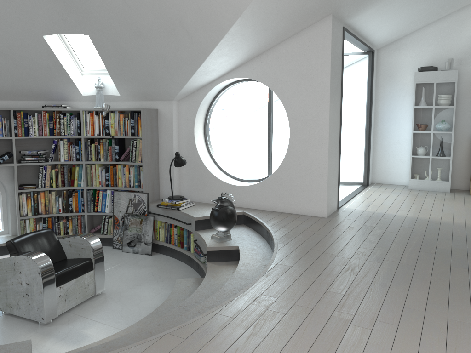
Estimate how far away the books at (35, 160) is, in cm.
598.3
